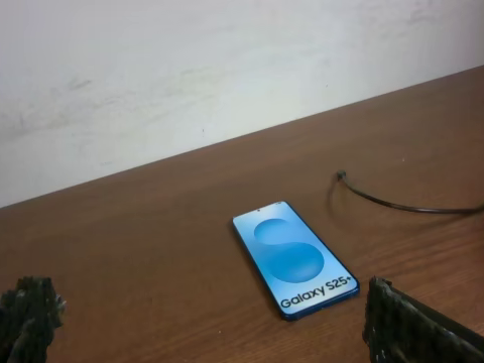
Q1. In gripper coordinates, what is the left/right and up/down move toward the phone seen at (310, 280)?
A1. 8.6 cm right; 14.2 cm down

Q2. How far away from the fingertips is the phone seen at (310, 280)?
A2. 23.0 cm

